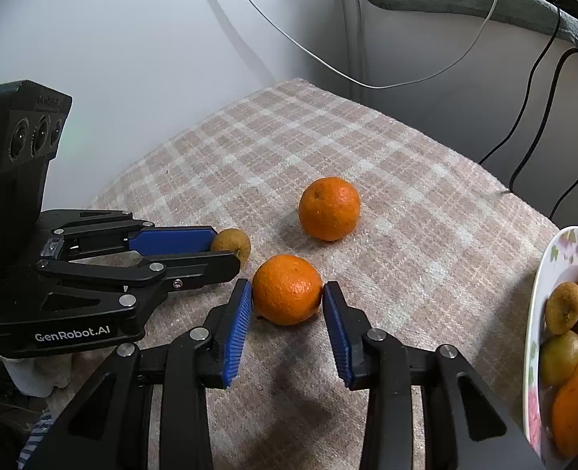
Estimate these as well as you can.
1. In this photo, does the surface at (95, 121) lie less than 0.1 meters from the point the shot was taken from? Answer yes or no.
no
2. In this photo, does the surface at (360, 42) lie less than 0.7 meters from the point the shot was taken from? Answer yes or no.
yes
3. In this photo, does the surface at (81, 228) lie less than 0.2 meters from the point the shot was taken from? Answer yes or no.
yes
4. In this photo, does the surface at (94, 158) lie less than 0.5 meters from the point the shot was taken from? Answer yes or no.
yes
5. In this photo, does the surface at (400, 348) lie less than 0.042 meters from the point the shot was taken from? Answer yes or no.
no
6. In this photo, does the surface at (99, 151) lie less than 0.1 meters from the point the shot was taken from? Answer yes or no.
no
